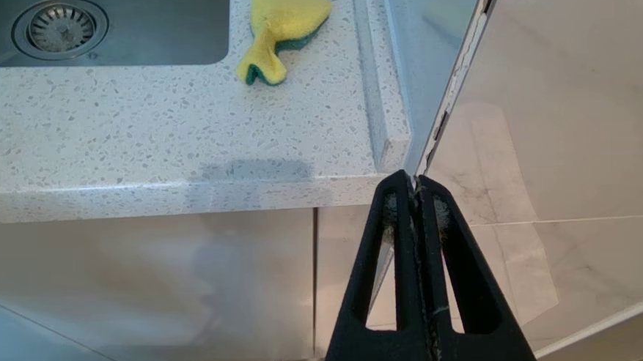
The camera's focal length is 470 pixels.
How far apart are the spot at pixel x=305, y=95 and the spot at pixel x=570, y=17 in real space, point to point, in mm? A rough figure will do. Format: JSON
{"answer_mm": 199}

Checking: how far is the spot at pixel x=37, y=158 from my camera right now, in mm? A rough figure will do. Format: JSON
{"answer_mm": 307}

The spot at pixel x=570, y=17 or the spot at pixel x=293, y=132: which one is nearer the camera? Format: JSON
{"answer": "spot at pixel x=570, y=17"}

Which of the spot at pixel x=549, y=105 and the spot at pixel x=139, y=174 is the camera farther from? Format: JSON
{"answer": "spot at pixel x=139, y=174"}

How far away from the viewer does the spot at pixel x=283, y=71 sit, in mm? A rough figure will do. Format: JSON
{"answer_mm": 331}

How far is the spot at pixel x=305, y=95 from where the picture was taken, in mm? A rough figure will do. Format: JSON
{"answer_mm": 337}

